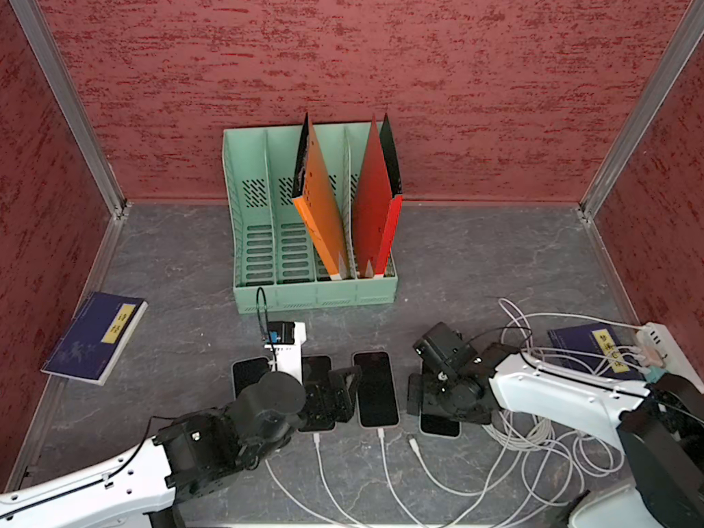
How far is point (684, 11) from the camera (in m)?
0.90
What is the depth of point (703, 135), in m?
0.90
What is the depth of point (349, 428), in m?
0.88
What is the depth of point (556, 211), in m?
1.23
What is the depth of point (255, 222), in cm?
115.2
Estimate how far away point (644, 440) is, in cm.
44.4
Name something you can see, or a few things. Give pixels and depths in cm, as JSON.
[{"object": "green plastic file organizer", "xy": [279, 265], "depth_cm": 111.2}, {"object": "orange folder", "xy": [316, 203], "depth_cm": 85.8}]
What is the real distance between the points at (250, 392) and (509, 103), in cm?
83.4
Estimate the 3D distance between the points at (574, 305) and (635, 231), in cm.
22.8
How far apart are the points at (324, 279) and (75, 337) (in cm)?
50.8
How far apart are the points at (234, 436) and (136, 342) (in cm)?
52.4
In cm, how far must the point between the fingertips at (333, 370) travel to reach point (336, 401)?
9.8
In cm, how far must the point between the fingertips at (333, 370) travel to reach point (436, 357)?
15.6
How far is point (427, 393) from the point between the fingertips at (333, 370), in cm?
17.8
